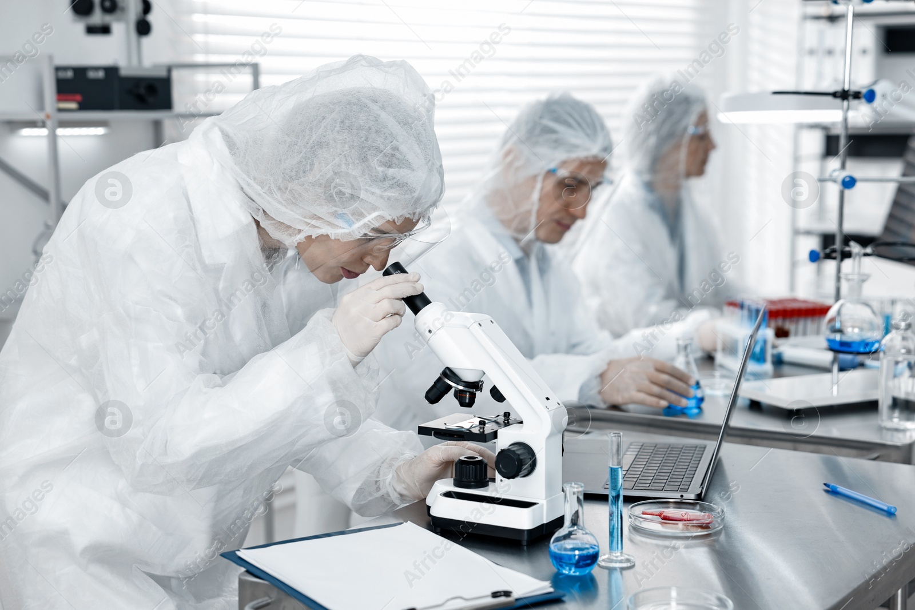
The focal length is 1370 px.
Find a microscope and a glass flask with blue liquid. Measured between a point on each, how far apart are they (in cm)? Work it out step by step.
Microscope: pixel (515, 438), depth ≈ 149.2 cm
Glass flask with blue liquid: pixel (854, 315), depth ≈ 213.1 cm
Offset in the image plane ≈ 57.1 cm
Depth offset = 213.1 − 149.2 = 63.9 cm
Total distance = √(offset in the image plane² + depth offset²) = √(57.1² + 63.9²) = 85.7 cm
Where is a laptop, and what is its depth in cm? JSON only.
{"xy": [656, 458], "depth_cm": 173.1}
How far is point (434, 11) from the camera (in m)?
2.887
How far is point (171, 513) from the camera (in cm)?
158.1
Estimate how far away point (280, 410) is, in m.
1.482
